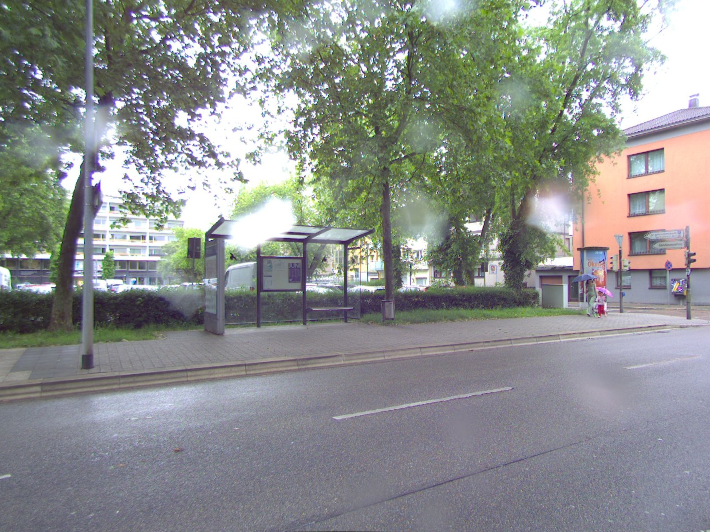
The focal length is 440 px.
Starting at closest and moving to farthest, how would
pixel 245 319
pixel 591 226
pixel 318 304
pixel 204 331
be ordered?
1. pixel 204 331
2. pixel 245 319
3. pixel 318 304
4. pixel 591 226

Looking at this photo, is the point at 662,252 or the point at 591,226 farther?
the point at 591,226

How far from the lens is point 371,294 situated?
1725 cm

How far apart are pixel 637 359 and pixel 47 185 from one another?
56.6m

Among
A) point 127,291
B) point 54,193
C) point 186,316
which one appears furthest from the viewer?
point 54,193

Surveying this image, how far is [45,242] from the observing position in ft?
176

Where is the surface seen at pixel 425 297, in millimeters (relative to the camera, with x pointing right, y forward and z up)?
(2992, 18801, -1291)

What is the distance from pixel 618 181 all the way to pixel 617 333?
2537 cm

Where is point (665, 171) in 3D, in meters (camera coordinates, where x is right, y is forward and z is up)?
(21.58, 31.11, 6.28)

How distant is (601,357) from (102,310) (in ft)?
41.0

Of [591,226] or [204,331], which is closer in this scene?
[204,331]

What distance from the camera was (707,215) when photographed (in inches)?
1151

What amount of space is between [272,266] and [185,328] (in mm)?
3008

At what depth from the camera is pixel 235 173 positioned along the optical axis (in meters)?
13.9

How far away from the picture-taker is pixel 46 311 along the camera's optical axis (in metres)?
11.3

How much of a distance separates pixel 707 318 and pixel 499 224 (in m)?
10.7

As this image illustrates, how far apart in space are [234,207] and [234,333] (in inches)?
1434

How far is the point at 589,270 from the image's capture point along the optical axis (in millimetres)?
22357

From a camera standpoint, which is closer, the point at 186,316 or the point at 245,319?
the point at 186,316

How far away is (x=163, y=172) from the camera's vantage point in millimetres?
16773

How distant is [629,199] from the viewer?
33.7 meters

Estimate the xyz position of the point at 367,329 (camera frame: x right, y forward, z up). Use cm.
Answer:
(32, 1142, -160)

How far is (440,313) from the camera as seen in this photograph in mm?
15114
